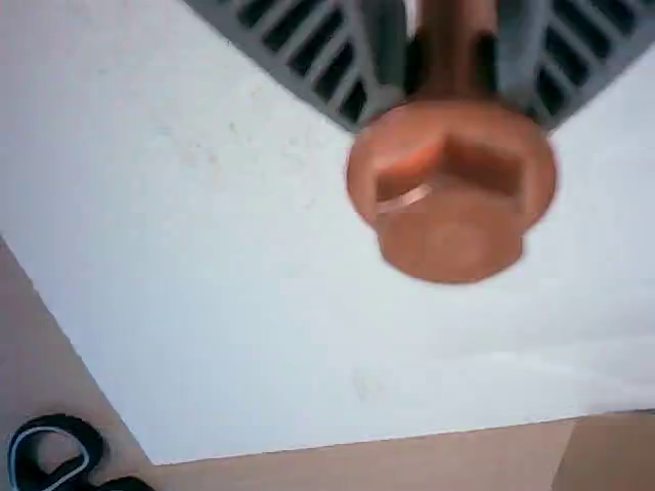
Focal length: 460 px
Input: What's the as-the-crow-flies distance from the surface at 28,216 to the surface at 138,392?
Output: 95 mm
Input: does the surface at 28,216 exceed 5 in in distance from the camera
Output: yep
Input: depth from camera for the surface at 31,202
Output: 199 mm
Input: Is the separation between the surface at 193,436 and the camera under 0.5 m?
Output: yep
